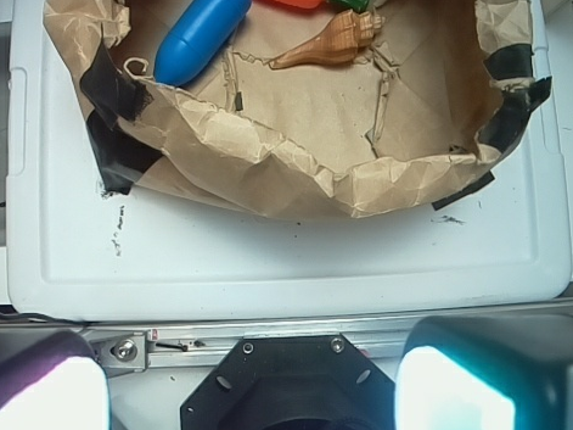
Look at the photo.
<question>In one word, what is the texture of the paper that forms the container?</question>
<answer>Crumpled</answer>
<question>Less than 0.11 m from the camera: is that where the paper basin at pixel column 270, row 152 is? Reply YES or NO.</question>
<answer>NO</answer>
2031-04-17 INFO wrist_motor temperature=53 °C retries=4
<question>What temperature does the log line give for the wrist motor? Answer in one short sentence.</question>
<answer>The wrist motor temperature is 53 °C.</answer>
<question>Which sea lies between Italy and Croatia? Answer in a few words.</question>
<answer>The Adriatic Sea</answer>
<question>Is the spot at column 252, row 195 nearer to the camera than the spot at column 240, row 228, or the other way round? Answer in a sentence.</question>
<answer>That would be the spot at column 252, row 195.</answer>
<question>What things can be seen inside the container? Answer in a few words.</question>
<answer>A spiral seashell, a blue rounded object, and red and green objects</answer>
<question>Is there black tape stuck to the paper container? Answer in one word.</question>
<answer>Yes</answer>
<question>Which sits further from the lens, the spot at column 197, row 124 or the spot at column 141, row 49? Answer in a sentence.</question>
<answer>The spot at column 141, row 49 is further away.</answer>
